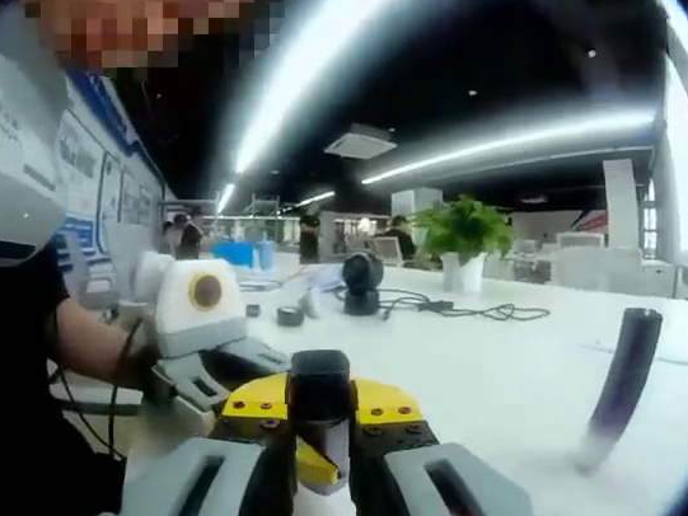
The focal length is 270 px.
**Question:** what depth is the spot at pixel (134, 256) at
A rough figure will do.
**Answer:** about 1.0 m

**Question:** what depth is the spot at pixel (421, 200) at
A rough figure will do.
**Answer:** about 4.7 m

**Question:** what depth is the spot at pixel (551, 193) at
A rough figure will do.
**Answer:** about 3.9 m

**Question:** what depth is the spot at pixel (342, 28) at
A rough figure will do.
**Answer:** about 1.6 m

